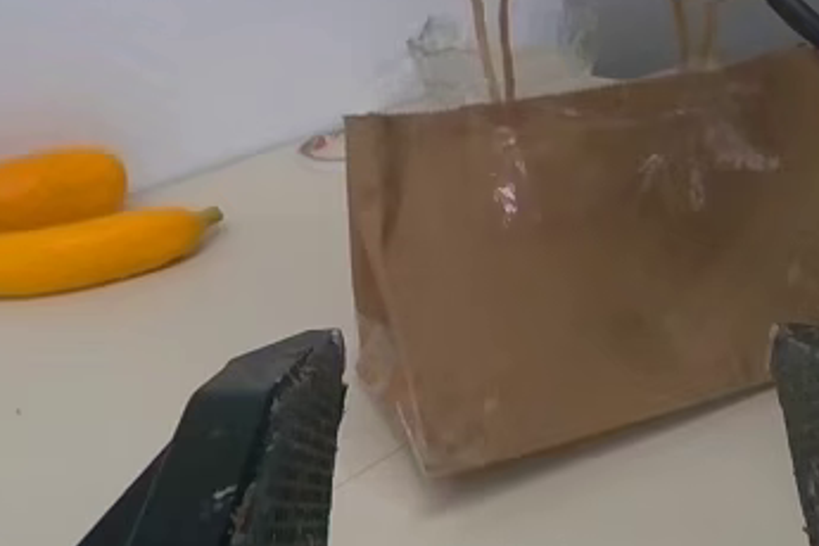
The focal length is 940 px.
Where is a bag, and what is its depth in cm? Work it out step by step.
Location: (604, 257)
Opposite edges: (573, 92), (626, 427)
Apparent span = sqrt((626 - 573)^2 + (427 - 92)^2) = 339 px
True span ≈ 12.3 cm
Distance = focal length * true span / apparent span = 940 * 12.3 / 339 = 34.1 cm
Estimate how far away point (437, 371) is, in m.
0.312
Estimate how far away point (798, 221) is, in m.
0.369
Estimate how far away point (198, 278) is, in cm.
53.9
